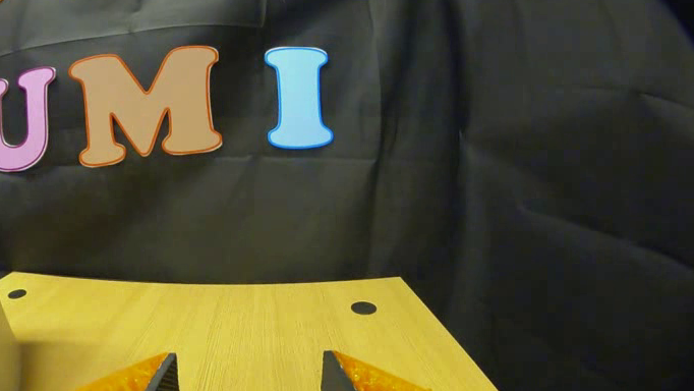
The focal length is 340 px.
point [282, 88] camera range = 74cm.
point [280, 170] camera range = 77cm.
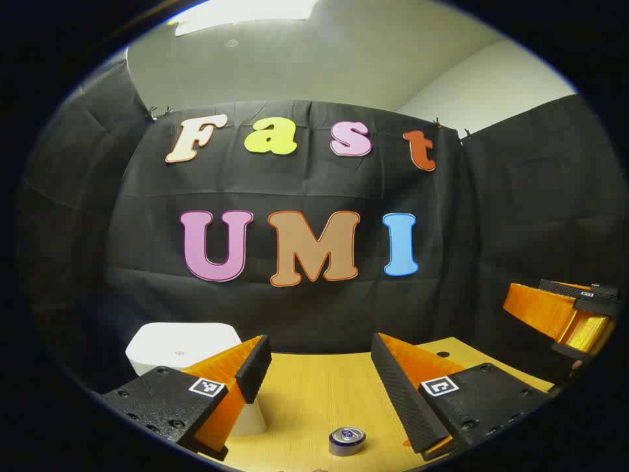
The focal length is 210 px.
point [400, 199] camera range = 79cm.
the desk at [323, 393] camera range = 40cm.
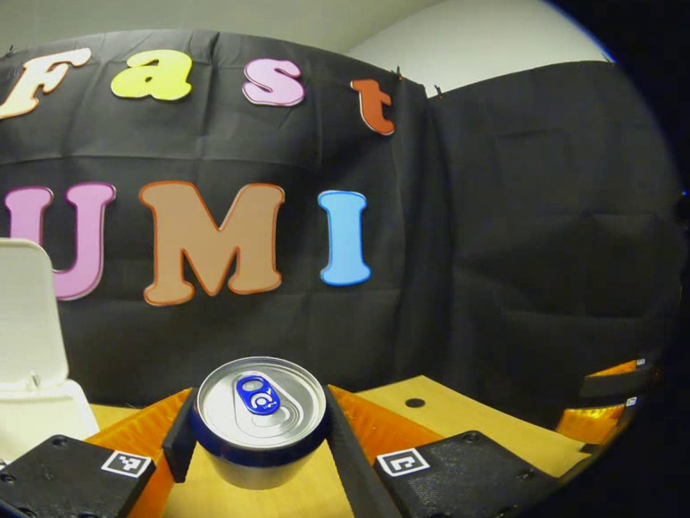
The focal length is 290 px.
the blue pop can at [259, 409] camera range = 10cm.
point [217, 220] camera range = 58cm.
